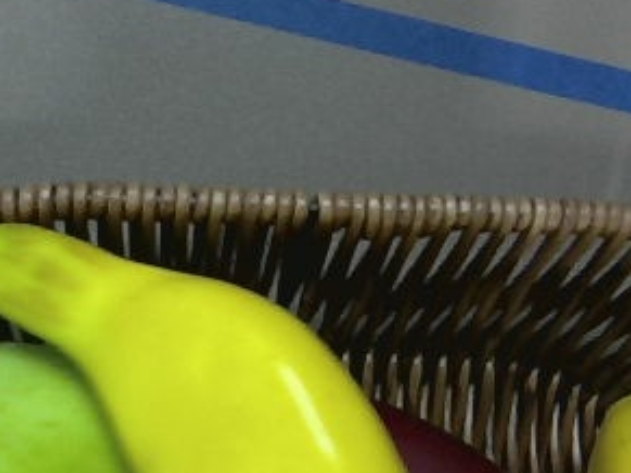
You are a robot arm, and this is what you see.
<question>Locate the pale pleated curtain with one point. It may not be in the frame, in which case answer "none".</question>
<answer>none</answer>
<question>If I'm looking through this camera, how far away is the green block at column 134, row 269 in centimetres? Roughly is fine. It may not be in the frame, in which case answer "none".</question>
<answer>none</answer>
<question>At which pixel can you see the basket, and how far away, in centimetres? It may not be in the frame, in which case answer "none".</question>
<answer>column 378, row 246, 20 cm</answer>
